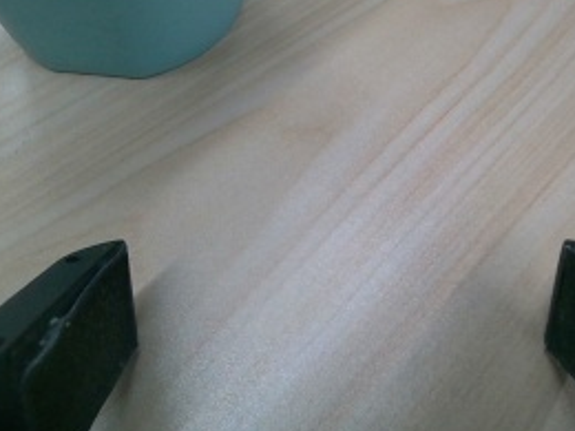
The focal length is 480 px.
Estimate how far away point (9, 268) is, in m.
0.11
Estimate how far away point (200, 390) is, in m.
0.10
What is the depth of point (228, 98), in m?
0.13
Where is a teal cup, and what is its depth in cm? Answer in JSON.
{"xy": [107, 20], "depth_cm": 11.8}
